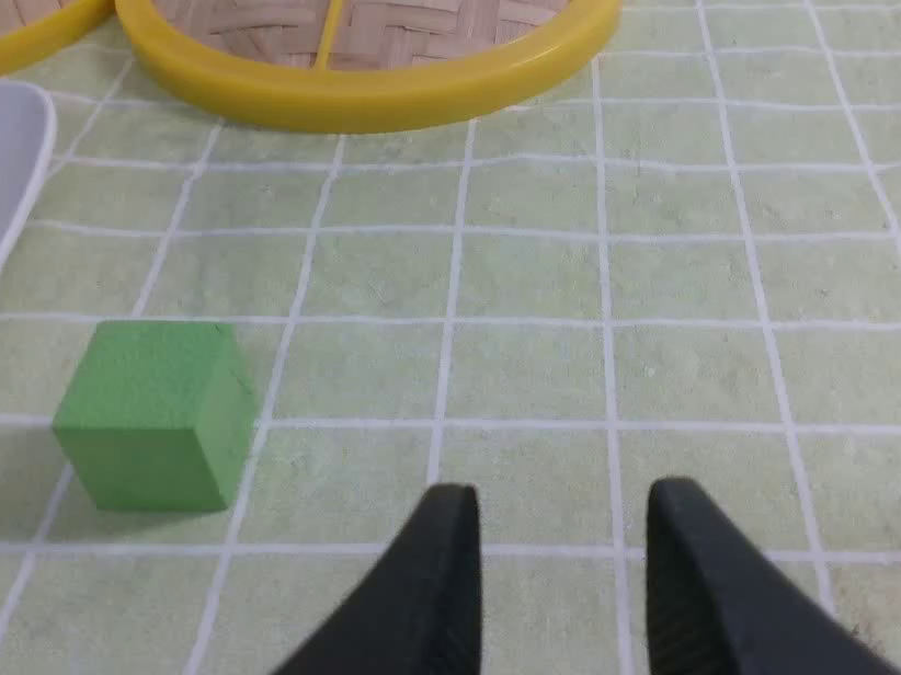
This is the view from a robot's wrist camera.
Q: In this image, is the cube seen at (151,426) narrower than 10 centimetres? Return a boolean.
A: true
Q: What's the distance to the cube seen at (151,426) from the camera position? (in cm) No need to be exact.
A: 23 centimetres
